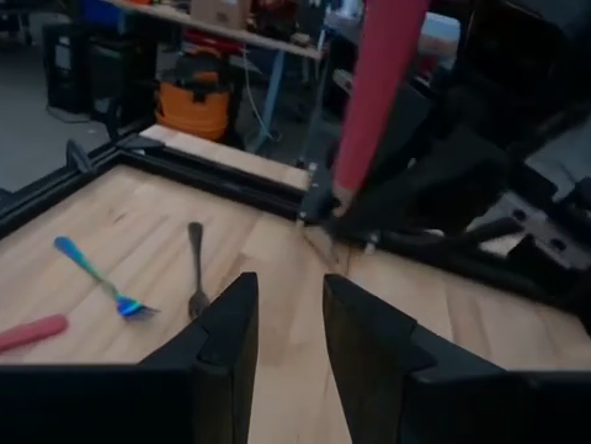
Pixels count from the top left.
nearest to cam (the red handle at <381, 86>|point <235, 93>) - The red handle at <381, 86>
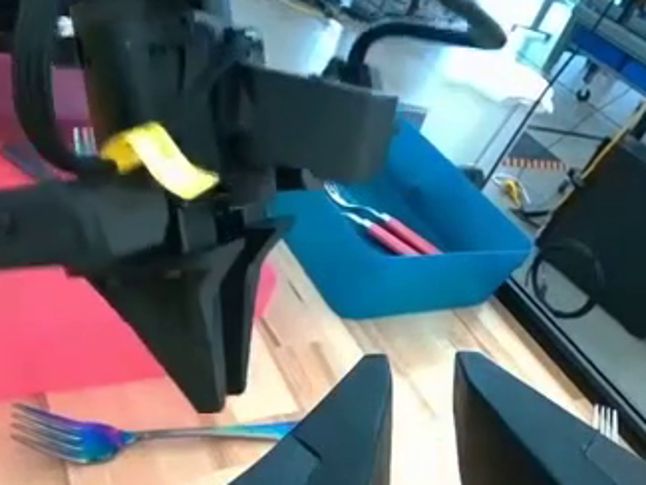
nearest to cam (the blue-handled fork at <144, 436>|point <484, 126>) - The blue-handled fork at <144, 436>
